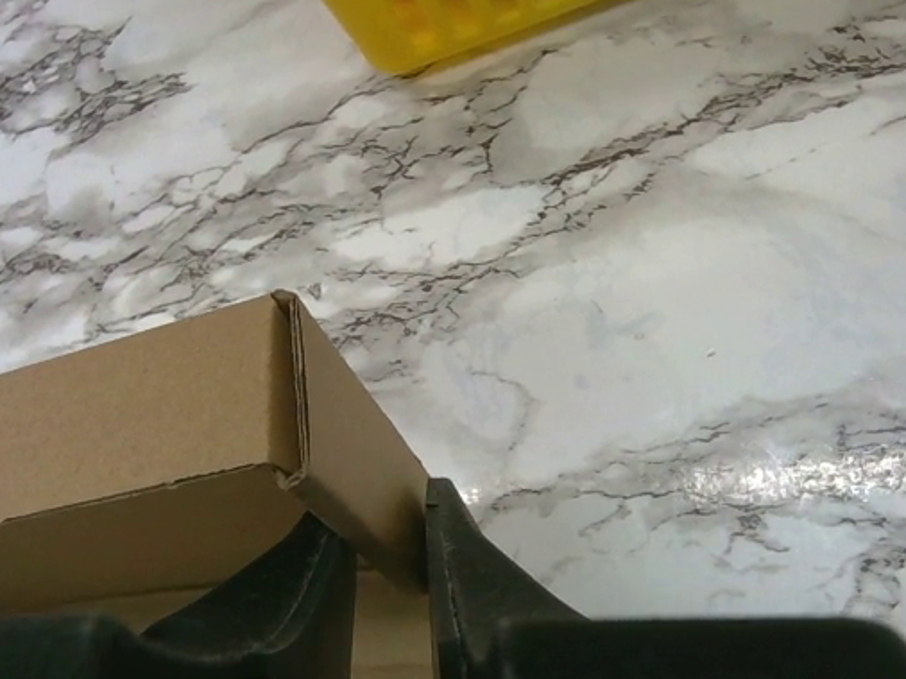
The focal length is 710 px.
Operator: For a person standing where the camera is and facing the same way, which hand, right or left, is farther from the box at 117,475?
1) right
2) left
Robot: 1
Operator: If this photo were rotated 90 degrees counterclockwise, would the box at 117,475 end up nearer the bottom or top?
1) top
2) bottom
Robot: 2
